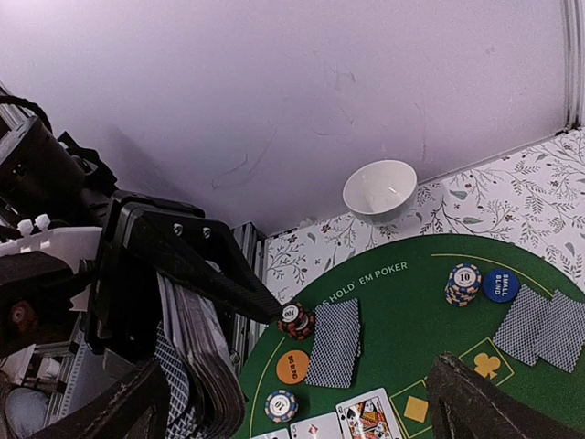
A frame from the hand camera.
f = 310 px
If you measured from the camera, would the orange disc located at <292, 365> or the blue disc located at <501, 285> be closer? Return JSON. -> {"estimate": "blue disc"}
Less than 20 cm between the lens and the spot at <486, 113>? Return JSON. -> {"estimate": false}
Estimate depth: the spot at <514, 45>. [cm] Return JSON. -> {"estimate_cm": 38.0}
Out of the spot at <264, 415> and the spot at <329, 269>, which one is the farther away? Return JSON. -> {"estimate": "spot at <329, 269>"}
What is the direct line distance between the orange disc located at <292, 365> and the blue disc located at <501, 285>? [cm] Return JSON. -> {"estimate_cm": 28.5}
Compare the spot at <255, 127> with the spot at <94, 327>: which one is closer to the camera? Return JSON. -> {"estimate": "spot at <94, 327>"}
